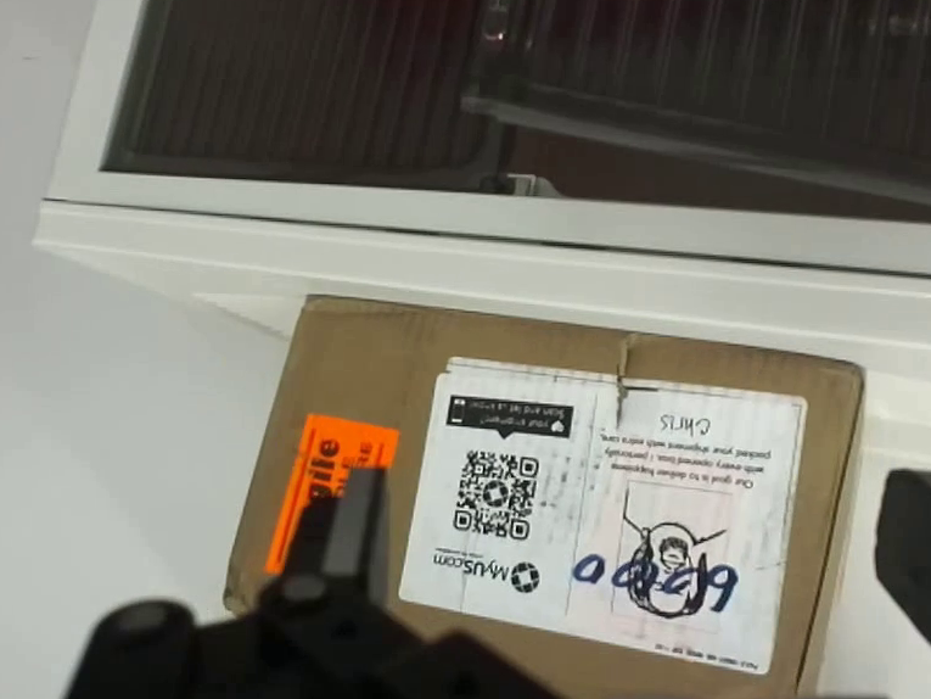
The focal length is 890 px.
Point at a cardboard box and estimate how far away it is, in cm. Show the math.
Position in the image: (376, 350)
Endpoints: (254, 472), (841, 552)
Span in the image = √((841 − 254)² + (552 − 472)²) = 592 px
Actual span ≈ 24.7 cm
Distance from the camera = focal length × actual span / span in the image = 890 × 24.7 / 592 = 37.1 cm
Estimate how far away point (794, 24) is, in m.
0.29
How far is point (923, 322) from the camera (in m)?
0.26
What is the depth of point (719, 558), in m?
0.32
